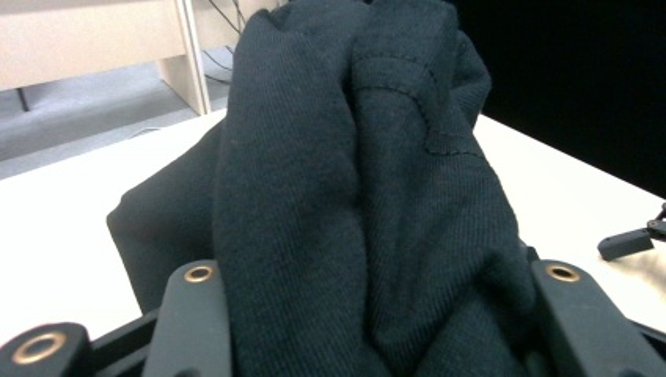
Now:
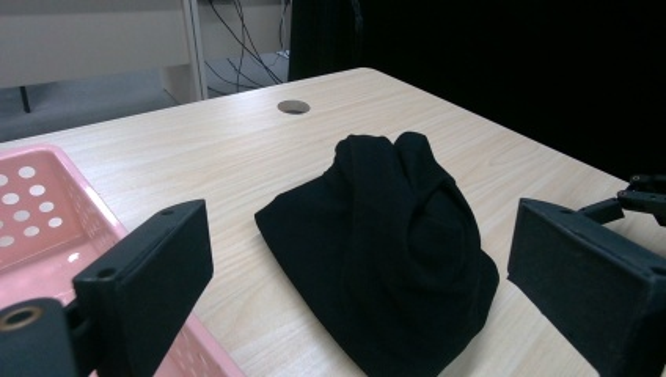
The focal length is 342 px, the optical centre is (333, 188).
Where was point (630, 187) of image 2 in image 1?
[661, 215]
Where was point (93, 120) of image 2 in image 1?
[92, 116]
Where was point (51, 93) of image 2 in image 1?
[48, 89]
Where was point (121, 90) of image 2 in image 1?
[119, 82]
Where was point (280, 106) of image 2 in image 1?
hidden
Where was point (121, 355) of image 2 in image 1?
on the gripper
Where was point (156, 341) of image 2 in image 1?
on the gripper
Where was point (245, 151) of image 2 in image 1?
hidden
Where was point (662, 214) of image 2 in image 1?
out of view
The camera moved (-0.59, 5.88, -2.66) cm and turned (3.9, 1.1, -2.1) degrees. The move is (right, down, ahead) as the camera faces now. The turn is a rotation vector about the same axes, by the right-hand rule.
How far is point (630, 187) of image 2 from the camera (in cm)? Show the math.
Match in image 1: (661, 215)
Lens distortion: small
Without the rotation = (661, 215) rotated by (-3.9, -1.1, 2.1) degrees = (650, 250)
Parallax in y = 250 - 187 = 63 px
Pixels from centre = 250 - 188 = 62 px
Depth = (focal length · move down - pixels from centre · move ahead) / parallax = (342 · 5.88 - 62 · (-2.66)) / 63 = (2010.96 - (-164.92)) / 63 = 2175.88 / 63 = 34.5 cm
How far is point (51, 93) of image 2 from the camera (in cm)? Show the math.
Match in image 1: (48, 89)
Lens distortion: small
Without the rotation = (48, 89) rotated by (-3.9, -1.1, 2.1) degrees = (45, 102)
Parallax in y = 102 - 93 = 9 px, too small to triangulate
Depth ≈ 195.8 cm
